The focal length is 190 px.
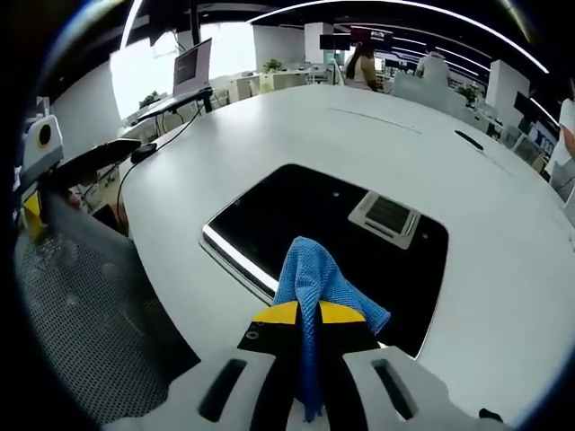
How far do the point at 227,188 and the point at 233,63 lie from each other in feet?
18.256

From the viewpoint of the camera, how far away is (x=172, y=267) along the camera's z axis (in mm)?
160

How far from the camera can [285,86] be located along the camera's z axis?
339.3 centimetres

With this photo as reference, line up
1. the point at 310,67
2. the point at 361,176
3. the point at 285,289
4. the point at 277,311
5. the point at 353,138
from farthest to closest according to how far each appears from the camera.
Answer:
1. the point at 310,67
2. the point at 353,138
3. the point at 361,176
4. the point at 285,289
5. the point at 277,311

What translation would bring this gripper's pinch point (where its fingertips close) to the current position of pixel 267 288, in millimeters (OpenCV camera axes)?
(-35, 0, 13)

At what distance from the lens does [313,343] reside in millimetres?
83

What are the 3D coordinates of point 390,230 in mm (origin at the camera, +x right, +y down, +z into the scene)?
(91, 12, 170)

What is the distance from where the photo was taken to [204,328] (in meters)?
0.120

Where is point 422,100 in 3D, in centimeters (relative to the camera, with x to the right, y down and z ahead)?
(68.4, -64.7, 71.9)

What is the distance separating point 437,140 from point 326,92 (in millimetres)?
595

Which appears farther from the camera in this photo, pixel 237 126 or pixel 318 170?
pixel 237 126

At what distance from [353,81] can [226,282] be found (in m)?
2.285

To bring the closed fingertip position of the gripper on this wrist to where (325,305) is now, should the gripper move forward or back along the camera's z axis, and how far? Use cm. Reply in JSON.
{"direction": "back", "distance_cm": 2.9}

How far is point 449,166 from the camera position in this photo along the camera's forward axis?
26.6 cm

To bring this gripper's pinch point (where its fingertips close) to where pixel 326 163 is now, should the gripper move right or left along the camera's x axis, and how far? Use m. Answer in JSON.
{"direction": "right", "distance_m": 0.030}

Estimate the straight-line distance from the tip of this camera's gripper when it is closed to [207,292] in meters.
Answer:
0.092

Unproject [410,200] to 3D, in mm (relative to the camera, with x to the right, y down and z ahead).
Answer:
(138, -21, 204)

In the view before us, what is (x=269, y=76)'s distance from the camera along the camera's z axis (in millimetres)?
3106

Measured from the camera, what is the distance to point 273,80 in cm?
313.5

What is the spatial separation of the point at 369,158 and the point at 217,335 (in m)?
0.301

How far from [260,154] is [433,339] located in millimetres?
333

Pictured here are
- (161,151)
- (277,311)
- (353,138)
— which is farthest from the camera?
(161,151)

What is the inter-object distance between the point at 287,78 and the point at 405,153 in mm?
4217

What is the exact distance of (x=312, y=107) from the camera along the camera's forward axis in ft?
1.722

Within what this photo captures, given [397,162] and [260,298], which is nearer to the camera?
[260,298]

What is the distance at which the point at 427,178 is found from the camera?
0.238m

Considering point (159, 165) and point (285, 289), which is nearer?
point (285, 289)
